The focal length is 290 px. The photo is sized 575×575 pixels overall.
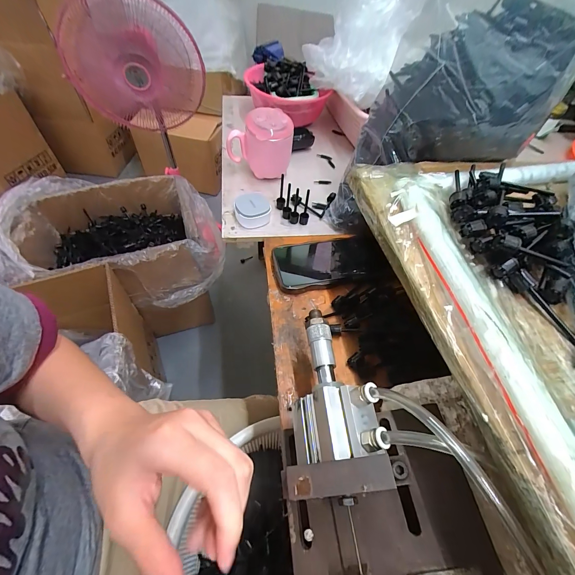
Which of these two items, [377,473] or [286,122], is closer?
[377,473]

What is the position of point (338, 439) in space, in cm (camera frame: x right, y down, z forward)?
(3.7, 11.0, 21.1)

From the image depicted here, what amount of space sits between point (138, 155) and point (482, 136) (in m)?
1.719

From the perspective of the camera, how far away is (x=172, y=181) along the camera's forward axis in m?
0.947

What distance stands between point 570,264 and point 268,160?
1.399 feet

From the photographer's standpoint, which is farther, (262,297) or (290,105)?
(262,297)

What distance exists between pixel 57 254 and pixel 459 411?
114.7cm

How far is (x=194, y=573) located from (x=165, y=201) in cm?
95.4

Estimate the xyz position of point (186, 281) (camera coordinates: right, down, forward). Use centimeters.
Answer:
(-31.0, -1.9, 88.9)

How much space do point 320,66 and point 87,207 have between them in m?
0.824

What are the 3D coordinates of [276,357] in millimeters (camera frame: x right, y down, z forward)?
(-13, 83, 344)

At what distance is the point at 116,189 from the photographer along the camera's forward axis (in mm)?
931

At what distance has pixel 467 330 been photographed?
0.670ft

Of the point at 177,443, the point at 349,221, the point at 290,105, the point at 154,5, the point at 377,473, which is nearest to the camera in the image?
the point at 177,443

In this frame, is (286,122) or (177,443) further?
(286,122)

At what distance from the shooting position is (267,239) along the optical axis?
0.455 metres

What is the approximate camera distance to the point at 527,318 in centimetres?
22.4

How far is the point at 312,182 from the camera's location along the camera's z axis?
0.549 m

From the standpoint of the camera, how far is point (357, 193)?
0.319 m

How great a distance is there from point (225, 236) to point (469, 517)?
0.418 meters

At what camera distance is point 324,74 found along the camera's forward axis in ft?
1.872

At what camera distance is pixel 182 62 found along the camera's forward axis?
0.850m

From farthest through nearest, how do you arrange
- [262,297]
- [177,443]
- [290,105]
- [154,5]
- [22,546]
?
[262,297] > [154,5] > [290,105] > [22,546] > [177,443]
